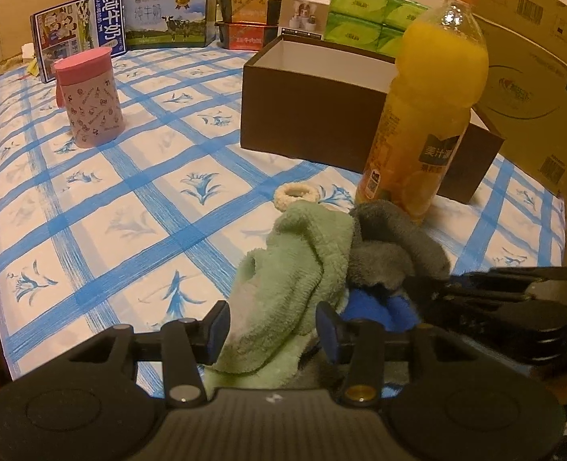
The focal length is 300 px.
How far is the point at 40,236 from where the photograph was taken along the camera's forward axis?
254 mm

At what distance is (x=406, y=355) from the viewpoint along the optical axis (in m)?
0.088

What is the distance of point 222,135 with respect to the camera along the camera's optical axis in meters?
0.413

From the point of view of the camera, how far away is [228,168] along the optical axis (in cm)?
36.2

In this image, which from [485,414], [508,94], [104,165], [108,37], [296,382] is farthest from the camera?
[108,37]

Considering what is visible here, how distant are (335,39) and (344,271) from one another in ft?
2.115

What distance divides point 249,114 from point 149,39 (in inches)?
27.48

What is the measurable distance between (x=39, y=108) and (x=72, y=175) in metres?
0.355

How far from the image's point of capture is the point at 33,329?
18.7 cm

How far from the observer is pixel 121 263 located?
9.94 inches

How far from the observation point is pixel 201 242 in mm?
282

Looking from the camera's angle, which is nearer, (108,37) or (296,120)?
(296,120)

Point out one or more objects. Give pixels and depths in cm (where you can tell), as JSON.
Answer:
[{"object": "open brown box", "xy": [305, 116], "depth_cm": 34.5}, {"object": "blue cloth", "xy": [374, 306], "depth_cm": 20.8}, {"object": "blue-checked tablecloth", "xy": [129, 204], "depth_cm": 30.3}, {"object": "grey towel", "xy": [395, 237], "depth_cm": 23.2}, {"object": "cream fluffy ring", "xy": [296, 195]}, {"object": "green towel", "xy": [297, 261], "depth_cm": 19.5}]

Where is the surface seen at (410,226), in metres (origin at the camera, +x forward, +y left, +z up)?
(0.230, -0.103, 0.003)

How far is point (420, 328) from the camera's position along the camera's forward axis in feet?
0.303

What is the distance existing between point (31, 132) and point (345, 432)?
0.640 m

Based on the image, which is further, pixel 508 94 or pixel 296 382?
pixel 508 94

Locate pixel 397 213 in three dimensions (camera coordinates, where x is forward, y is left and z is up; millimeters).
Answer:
(237, -95, 14)
